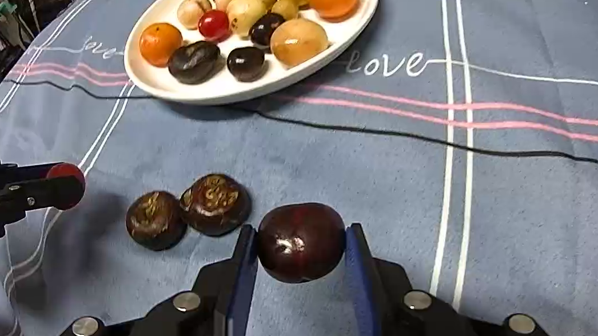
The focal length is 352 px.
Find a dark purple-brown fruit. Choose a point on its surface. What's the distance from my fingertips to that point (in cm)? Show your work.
Where the fingertips would meet: at (307, 242), depth ≈ 12.9 cm
Dark purple-brown fruit: at (301, 243), depth ≈ 11.7 cm
Ahead = object depth - fingertip depth = 11.7 - 12.9 = -1.2 cm
Right of the fingertips ≈ -0.2 cm
Down from the fingertips ≈ -0.3 cm
Straight-line distance = sqrt(ahead^2 + right^2 + down^2) = sqrt((-1.2)^2 + (-0.2)^2 + (-0.3)^2) = 1.3 cm
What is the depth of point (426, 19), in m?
0.283
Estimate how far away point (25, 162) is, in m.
0.310
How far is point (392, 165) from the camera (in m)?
0.214
